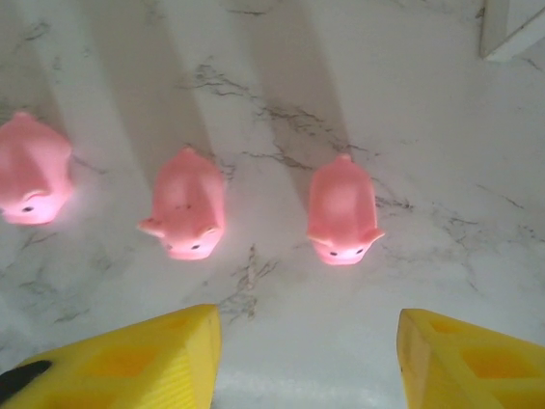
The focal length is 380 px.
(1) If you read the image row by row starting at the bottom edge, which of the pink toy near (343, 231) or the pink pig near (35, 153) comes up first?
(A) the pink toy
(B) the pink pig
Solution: (A)
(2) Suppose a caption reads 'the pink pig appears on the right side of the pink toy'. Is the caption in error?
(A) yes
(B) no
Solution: (A)
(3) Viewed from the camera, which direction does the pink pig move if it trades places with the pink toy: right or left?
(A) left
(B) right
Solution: (B)
